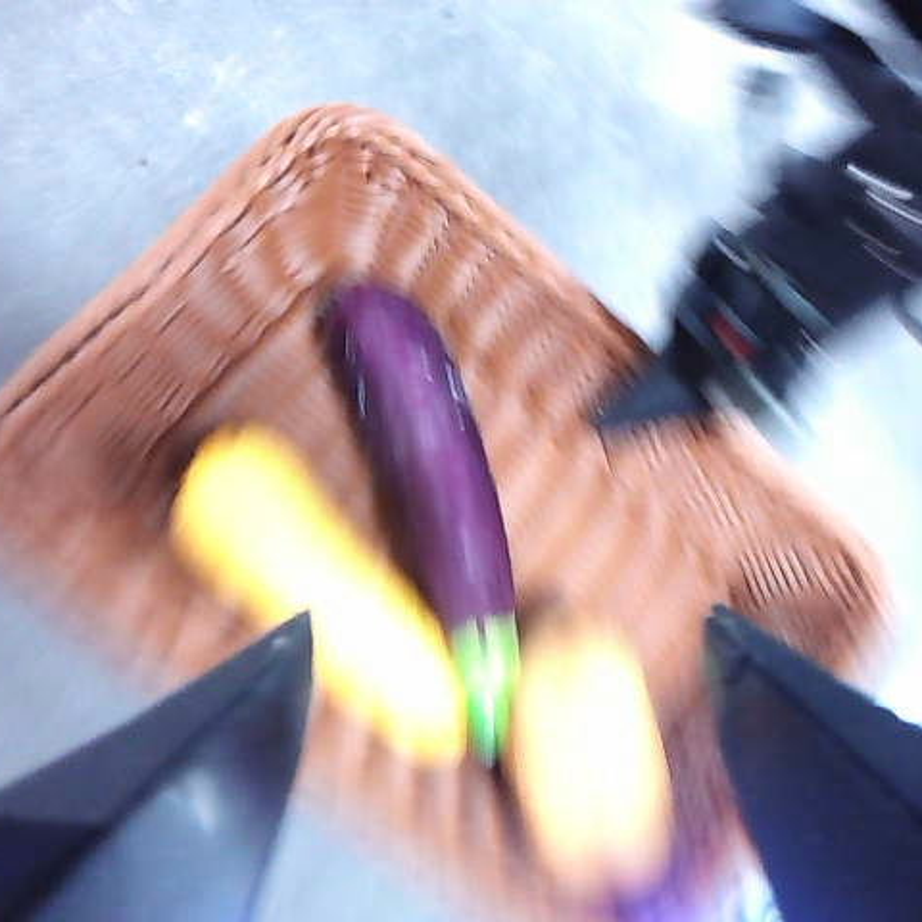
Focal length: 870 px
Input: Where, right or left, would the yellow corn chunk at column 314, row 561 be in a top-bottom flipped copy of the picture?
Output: Left
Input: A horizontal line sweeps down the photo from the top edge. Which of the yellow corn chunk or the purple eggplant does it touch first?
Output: The purple eggplant
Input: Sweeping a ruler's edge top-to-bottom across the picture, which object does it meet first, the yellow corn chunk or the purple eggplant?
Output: The purple eggplant
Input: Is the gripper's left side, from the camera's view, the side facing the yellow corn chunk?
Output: Yes
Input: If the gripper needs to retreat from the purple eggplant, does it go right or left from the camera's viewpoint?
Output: Right
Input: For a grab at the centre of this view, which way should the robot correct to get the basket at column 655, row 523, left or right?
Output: Right
